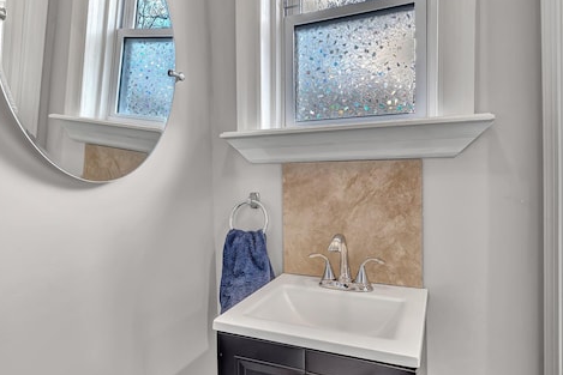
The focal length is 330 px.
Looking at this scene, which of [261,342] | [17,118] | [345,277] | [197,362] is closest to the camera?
[17,118]

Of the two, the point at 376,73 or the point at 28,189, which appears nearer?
the point at 28,189

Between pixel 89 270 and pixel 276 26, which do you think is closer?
pixel 89 270

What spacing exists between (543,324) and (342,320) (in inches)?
21.4

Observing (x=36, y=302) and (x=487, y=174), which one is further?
(x=487, y=174)

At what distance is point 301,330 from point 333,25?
1.02m

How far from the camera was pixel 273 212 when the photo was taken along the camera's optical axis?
1254 mm

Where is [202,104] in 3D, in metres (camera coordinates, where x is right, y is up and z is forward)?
(-0.31, 0.33, 1.28)

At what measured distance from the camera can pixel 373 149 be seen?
40.3 inches

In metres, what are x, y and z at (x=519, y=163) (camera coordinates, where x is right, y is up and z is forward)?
(0.67, 0.07, 0.90)

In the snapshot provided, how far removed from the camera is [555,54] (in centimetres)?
75

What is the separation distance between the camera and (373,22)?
3.64ft

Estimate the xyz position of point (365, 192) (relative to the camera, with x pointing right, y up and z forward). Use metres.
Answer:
(0.29, -0.01, 1.09)

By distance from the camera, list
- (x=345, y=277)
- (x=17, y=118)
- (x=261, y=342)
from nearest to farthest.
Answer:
1. (x=17, y=118)
2. (x=261, y=342)
3. (x=345, y=277)

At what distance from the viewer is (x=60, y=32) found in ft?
2.40

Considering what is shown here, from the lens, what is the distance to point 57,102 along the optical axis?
2.39ft

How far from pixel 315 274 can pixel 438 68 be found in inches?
31.4

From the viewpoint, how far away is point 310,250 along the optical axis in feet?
3.91

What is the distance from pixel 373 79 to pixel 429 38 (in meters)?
0.21

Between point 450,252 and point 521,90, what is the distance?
0.51 metres

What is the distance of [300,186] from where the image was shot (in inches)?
46.8

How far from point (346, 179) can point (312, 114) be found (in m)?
0.30

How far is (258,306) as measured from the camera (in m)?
0.98
